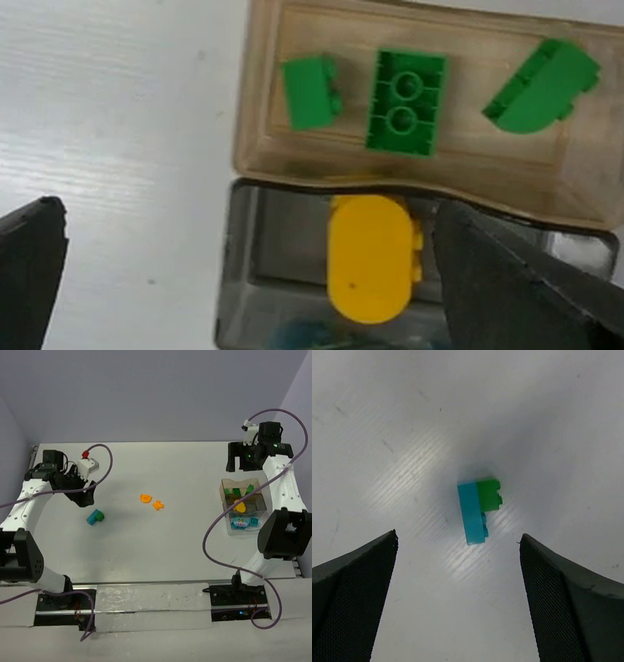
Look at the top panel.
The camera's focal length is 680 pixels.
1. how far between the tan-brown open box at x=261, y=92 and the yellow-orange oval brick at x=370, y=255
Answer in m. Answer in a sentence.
The yellow-orange oval brick at x=370, y=255 lies at a distance from the tan-brown open box at x=261, y=92 of about 0.095 m.
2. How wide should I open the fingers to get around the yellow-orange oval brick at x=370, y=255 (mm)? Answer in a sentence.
The span of the yellow-orange oval brick at x=370, y=255 from edge to edge is 42 mm.
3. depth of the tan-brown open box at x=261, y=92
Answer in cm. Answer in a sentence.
The camera sees the tan-brown open box at x=261, y=92 at a depth of 33.6 cm.
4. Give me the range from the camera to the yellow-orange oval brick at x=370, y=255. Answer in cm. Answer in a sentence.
Looking through the camera, the yellow-orange oval brick at x=370, y=255 is about 31.4 cm away.
